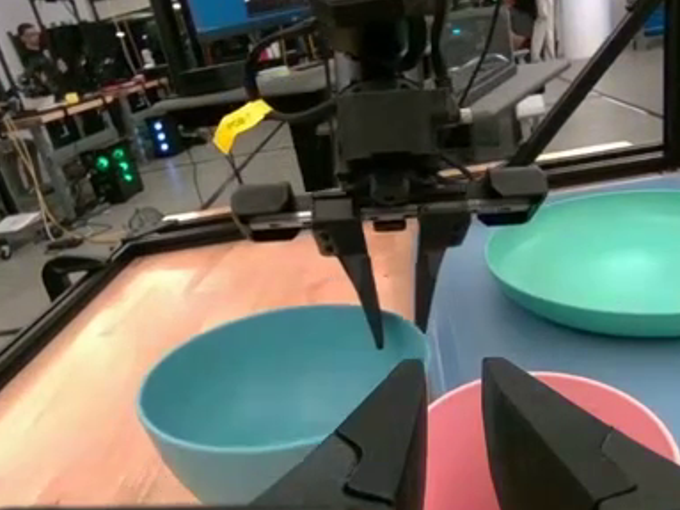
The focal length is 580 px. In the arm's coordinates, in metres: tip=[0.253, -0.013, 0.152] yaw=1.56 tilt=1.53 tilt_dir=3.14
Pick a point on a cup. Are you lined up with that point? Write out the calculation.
Cup: pixel (462, 475)
Spot straight below the gripper: below the image
Error right in the image ≈ 0.001 m
Error up in the image ≈ 0.078 m
Image right, in the arm's axes = (cos(yaw), sin(yaw)) = (cos(1.56), sin(1.56)) = (0.011, 1.000)
Image up, in the arm's axes = (-sin(yaw), cos(yaw)) = (-1.000, 0.011)
Move = error right · image right + error up · image up = 0.001 · (0.011, 1.000) + 0.078 · (-1.000, 0.011) = (-0.078, 0.002) m
Goal = tip + move = (0.253, -0.013) + (-0.078, 0.002) = (0.175, -0.011) m
Length of the move = √((-0.078)² + 0.002²) = 0.078 m
Lined up (within 0.02 m)? 0.078 ≥ 0.02, so no
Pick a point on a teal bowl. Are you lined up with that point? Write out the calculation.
Teal bowl: pixel (253, 391)
Spot straight below the gripper: below the image
Error right in the image ≈ -0.121 m
Error up in the image ≈ 0.214 m
Image right, in the arm's axes = (cos(yaw), sin(yaw)) = (cos(1.56), sin(1.56)) = (0.011, 1.000)
Image up, in the arm's axes = (-sin(yaw), cos(yaw)) = (-1.000, 0.011)
Move = error right · image right + error up · image up = -0.121 · (0.011, 1.000) + 0.214 · (-1.000, 0.011) = (-0.215, -0.119) m
Goal = tip + move = (0.253, -0.013) + (-0.215, -0.119) = (0.038, -0.132) m
Length of the move = √((-0.215)² + (-0.119)²) = 0.246 m
Lined up (within 0.02 m)? 0.246 ≥ 0.02, so no
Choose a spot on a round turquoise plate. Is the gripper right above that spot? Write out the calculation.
Round turquoise plate: pixel (643, 262)
Spot straight below the gripper: below the image
Error right in the image ≈ 0.188 m
Error up in the image ≈ 0.379 m
Image right, in the arm's axes = (cos(yaw), sin(yaw)) = (cos(1.56), sin(1.56)) = (0.011, 1.000)
Image up, in the arm's axes = (-sin(yaw), cos(yaw)) = (-1.000, 0.011)
Move = error right · image right + error up · image up = 0.188 · (0.011, 1.000) + 0.379 · (-1.000, 0.011) = (-0.377, 0.192) m
Goal = tip + move = (0.253, -0.013) + (-0.377, 0.192) = (-0.124, 0.179) m
Length of the move = √((-0.377)² + 0.192²) = 0.423 m
Lined up (within 0.02 m)? 0.423 ≥ 0.02, so no
